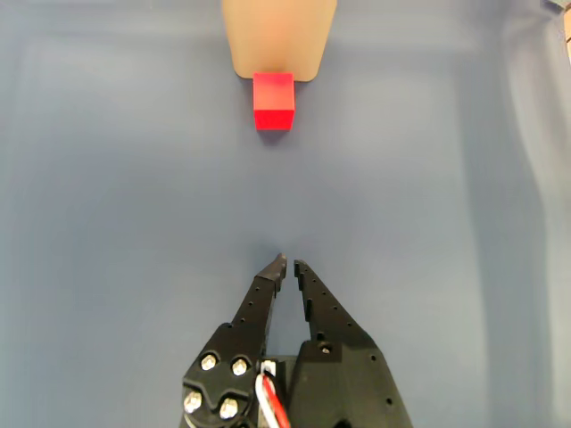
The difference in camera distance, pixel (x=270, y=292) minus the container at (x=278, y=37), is -4.8 cm.
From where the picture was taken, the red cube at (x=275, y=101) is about 16.2 cm away.
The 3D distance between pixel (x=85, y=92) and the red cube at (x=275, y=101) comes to 16.5 cm.
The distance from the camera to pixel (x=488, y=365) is 16.0 cm.
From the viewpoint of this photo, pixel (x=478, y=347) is 16.2 cm away.
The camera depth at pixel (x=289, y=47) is 16.3 cm.
